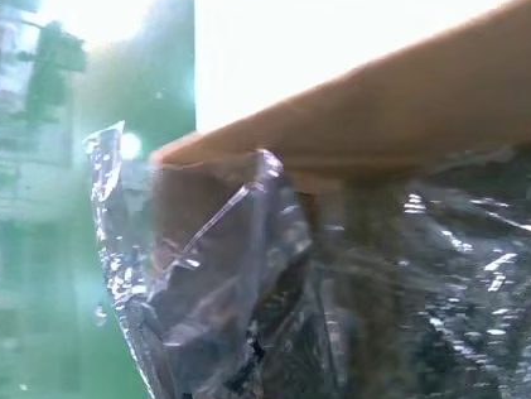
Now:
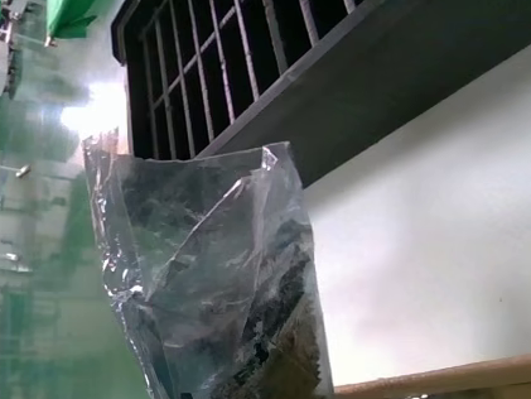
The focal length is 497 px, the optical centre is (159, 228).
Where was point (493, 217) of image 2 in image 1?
out of view
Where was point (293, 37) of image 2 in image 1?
out of view
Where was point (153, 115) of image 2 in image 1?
out of view
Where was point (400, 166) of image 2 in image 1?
out of view
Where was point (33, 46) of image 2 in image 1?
out of view
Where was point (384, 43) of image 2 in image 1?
out of view
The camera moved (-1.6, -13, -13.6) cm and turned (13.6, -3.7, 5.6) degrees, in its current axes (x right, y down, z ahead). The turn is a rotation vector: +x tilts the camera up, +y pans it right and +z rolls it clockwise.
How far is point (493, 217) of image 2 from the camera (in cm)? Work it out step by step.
Same point in image 1: out of view, so can't triangulate
Estimated depth ≈ 38.6 cm
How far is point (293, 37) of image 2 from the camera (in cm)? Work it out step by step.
Same point in image 1: out of view, so can't triangulate
Estimated depth ≈ 45.6 cm
